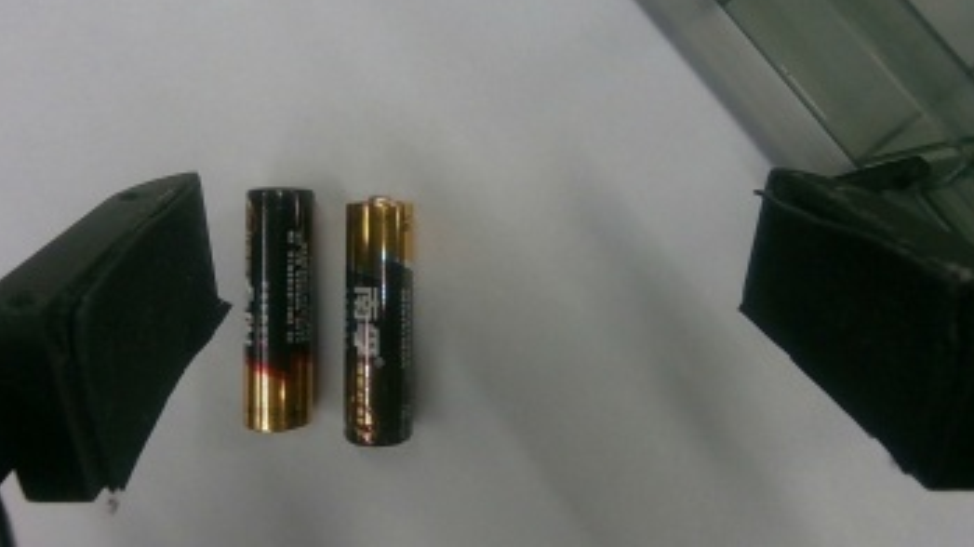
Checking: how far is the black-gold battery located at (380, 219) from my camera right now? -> 12.1cm
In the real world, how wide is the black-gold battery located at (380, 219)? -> 1.3cm
